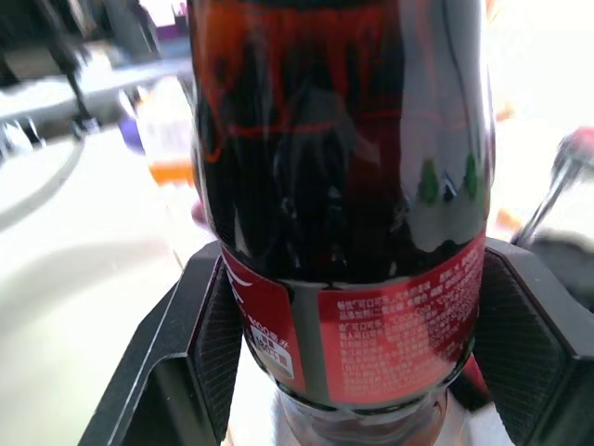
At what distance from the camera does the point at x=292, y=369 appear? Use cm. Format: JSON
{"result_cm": 6.3}
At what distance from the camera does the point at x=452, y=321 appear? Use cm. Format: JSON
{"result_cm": 6.2}
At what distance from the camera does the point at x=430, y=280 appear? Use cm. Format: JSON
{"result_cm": 5.5}
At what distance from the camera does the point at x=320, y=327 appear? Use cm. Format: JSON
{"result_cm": 5.6}
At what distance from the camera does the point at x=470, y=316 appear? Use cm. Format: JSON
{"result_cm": 6.7}
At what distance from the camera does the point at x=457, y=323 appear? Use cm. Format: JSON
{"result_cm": 6.3}
